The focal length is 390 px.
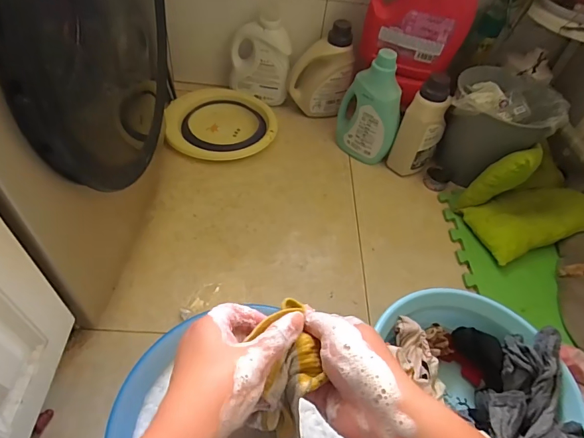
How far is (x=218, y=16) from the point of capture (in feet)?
3.988

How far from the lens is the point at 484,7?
3.388ft

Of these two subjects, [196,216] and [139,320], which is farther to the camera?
[196,216]

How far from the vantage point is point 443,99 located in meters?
0.943

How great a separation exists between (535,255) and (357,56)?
706 mm

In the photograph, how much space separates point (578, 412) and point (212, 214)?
30.87 inches

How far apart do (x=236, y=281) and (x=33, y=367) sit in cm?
38.4

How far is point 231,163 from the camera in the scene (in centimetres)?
107.0

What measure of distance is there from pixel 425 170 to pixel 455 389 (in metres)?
0.581

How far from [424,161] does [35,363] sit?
980 mm

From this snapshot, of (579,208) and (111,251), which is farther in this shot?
(579,208)

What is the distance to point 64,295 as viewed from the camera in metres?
0.601

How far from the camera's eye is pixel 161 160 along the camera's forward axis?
1.016 m

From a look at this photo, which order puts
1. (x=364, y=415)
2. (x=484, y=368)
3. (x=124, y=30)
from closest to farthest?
(x=364, y=415), (x=484, y=368), (x=124, y=30)

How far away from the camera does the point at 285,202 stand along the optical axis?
99.8 cm

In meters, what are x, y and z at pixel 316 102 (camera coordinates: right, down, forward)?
(0.073, -0.352, 1.185)

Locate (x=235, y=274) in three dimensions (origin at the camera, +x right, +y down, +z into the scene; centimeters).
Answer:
(-12.1, 11.8, 83.9)

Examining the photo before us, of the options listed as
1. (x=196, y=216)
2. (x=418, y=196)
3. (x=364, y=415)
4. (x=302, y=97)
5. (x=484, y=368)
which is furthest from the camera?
(x=302, y=97)

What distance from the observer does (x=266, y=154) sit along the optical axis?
1107 millimetres

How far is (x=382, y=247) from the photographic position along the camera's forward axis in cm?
94.5

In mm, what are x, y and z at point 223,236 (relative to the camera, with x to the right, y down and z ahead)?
(-156, 40, 900)

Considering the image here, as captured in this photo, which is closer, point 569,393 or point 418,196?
point 569,393

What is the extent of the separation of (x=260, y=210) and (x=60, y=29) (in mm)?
530
